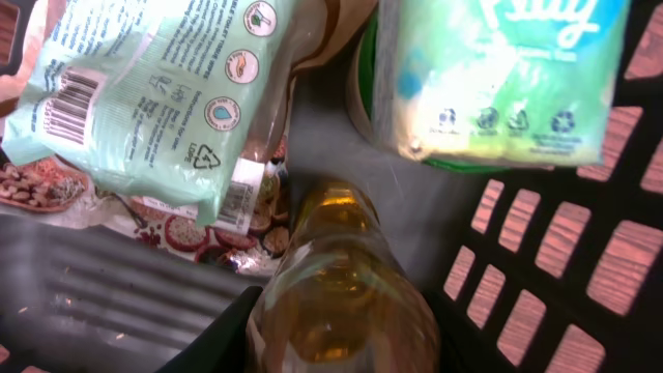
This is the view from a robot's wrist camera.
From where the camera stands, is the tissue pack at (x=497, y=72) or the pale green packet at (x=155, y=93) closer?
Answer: the tissue pack
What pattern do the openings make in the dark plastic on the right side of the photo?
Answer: They form a grid of rounded rectangular slots.
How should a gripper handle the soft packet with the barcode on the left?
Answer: Grip it gently across its body, so the thin plastic film isn't torn or crushed.
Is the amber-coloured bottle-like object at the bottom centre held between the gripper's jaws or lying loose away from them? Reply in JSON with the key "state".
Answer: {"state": "held between the jaws"}
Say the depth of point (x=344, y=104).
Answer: 18 centimeters
